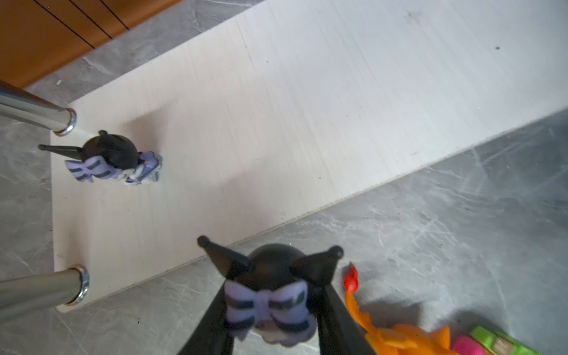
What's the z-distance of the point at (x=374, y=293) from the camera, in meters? 0.187 meters
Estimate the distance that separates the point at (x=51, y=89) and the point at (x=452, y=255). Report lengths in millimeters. 593 millimeters
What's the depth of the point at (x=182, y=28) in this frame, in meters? 0.304 meters
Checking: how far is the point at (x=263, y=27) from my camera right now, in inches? 7.6 inches
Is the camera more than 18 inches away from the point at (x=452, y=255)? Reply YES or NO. NO
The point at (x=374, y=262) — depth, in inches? 7.6 inches
